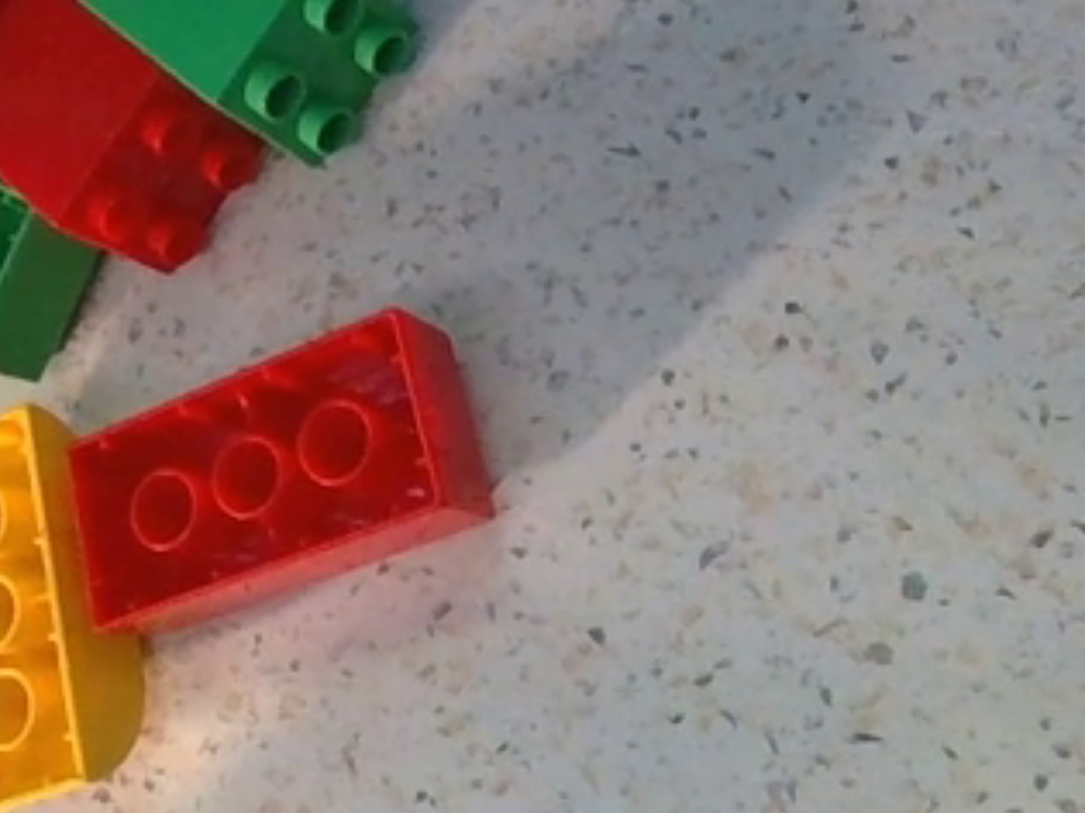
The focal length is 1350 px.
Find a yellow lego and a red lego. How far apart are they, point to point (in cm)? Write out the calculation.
Yellow lego: pixel (29, 697), depth: about 22.0 cm
Red lego: pixel (318, 463), depth: about 20.3 cm
Difference in the image plane: about 6.3 cm
Depth difference = 22.0 - 20.3 = 1.7 cm
Distance = sqrt(difference in the image plane^2 + depth difference^2) = sqrt(6.3^2 + 1.7^2) = 6.5 cm
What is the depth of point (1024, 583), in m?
0.18
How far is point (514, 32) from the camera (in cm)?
22.8
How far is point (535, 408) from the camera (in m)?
0.21
